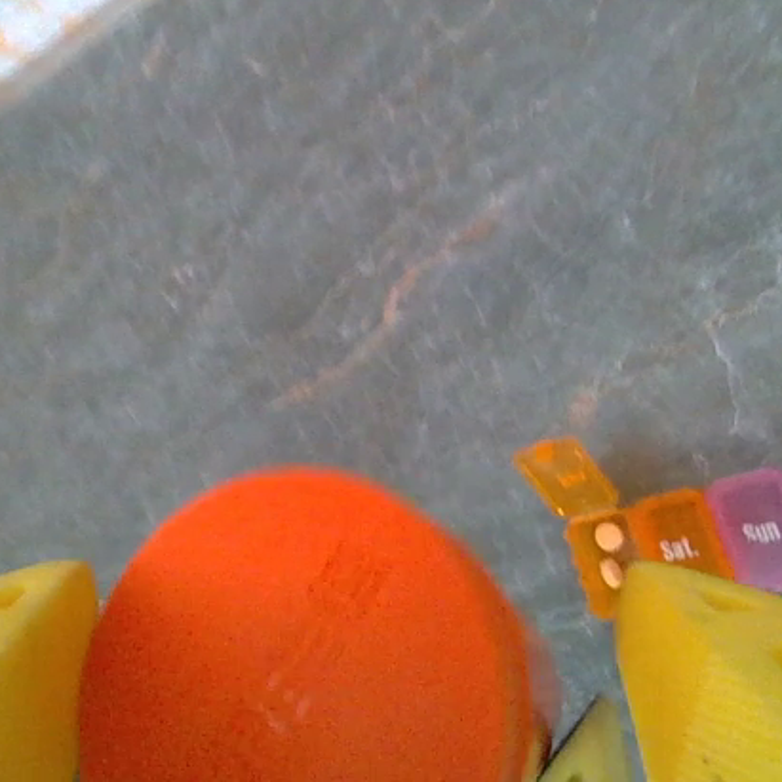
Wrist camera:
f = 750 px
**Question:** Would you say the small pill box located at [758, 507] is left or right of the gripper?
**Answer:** right

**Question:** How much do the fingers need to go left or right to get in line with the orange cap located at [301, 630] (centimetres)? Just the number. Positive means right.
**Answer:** -0.7

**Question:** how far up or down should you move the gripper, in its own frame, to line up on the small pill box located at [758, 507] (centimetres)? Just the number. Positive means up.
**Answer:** -10.1

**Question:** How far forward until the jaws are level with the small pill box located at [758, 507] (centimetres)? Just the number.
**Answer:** 13.7

